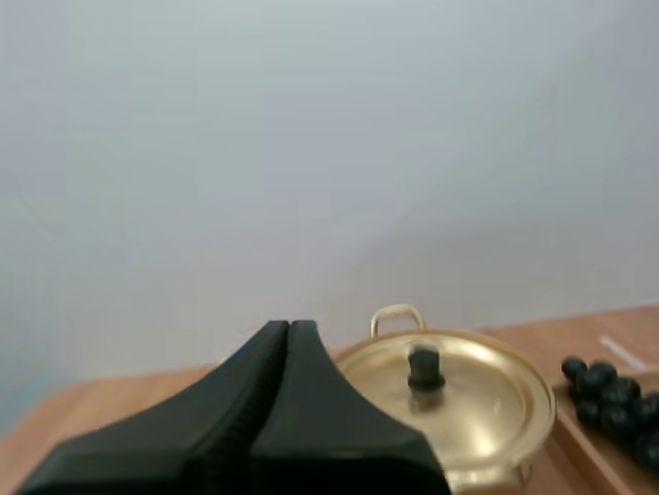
Operator: Is the lid knob located at [424, 368]'s width bigger than 0.8 cm?
Robot: Yep.
Operator: I'm wondering how far the lidded pot located at [485, 413] is from the lid knob located at [424, 368]. A rough figure will do.
Robot: My estimate is 5 cm.
Operator: At what distance from the camera does the lidded pot located at [485, 413] appear? A rough figure will do.
Robot: 26 cm.
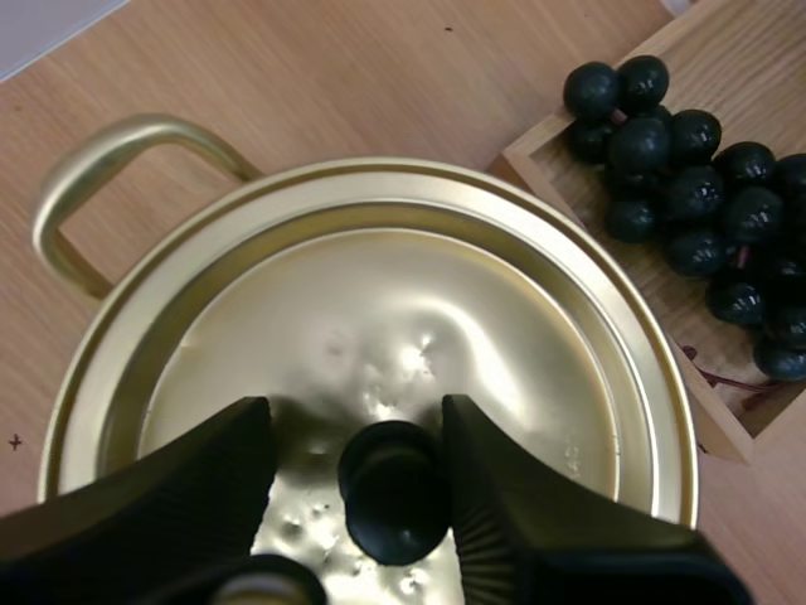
Operator: Is the small black knob located at [393, 493]'s width bigger than 1.1 cm?
Robot: Yep.
Operator: I'm wondering how far the round golden metal lid located at [379, 304] is from the small black knob located at [393, 493]. A rough figure will do.
Robot: My estimate is 5 cm.
Operator: At what distance from the camera does the round golden metal lid located at [379, 304] appear? A rough figure will do.
Robot: 13 cm.
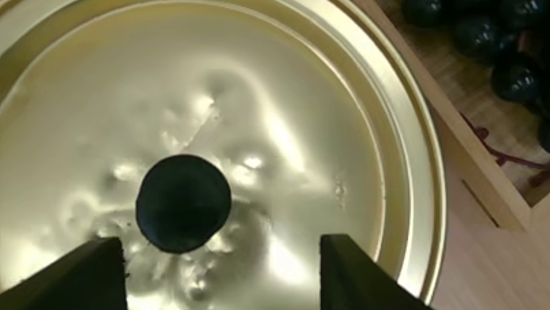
Operator: Is the black knob located at [183, 202]'s width bigger than 1 cm?
Robot: Yep.
Operator: I'm wondering how far the black knob located at [183, 202] is from the lid located at [246, 77]. A rough figure will do.
Robot: My estimate is 5 cm.
Operator: At what distance from the camera does the black knob located at [183, 202] appear? A rough figure will do.
Robot: 14 cm.
